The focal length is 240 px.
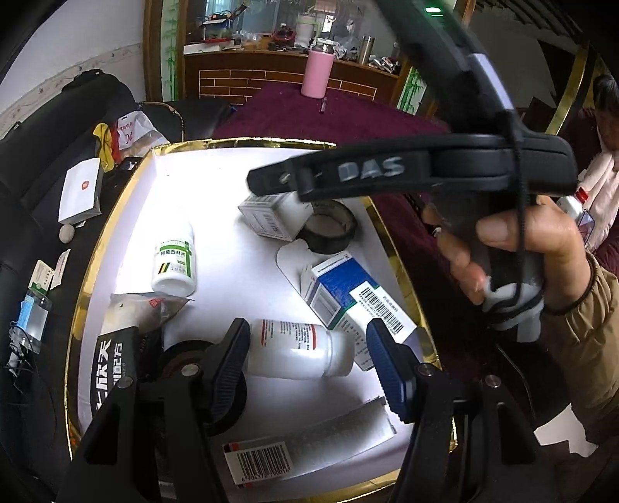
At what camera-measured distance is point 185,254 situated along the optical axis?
152 millimetres

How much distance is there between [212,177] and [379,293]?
0.711 feet

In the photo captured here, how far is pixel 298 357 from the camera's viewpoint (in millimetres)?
114

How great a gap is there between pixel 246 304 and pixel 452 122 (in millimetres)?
167

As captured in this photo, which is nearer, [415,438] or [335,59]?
[415,438]

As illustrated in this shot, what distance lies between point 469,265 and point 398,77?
4.493ft

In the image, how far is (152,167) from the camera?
0.695ft

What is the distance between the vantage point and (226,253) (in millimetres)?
192

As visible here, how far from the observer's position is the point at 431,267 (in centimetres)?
24.0

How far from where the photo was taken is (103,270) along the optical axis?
0.133 meters

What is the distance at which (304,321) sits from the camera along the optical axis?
0.171 metres

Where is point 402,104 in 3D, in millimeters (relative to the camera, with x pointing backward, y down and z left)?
(-1198, -998, -604)

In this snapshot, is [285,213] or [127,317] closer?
[127,317]

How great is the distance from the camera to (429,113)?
111.5 centimetres

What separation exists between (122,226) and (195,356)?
0.136m

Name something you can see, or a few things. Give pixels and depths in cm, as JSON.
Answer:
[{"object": "green-label bottle", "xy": [174, 263], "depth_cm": 14.1}, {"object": "foil pouch", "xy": [143, 310], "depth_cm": 10.9}, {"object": "barcode carton", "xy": [302, 445], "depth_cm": 9.5}, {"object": "red label", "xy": [298, 348], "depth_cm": 11.6}]

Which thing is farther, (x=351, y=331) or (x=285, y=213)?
(x=285, y=213)

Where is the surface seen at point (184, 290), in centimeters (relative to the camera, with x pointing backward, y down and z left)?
(-15.2, 2.1, 8.8)
